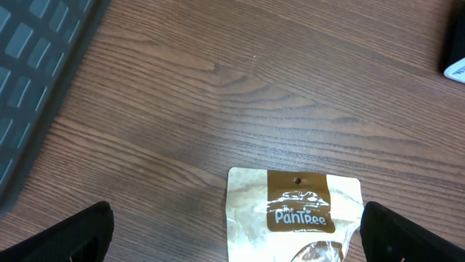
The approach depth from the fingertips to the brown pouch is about 11.4 cm.
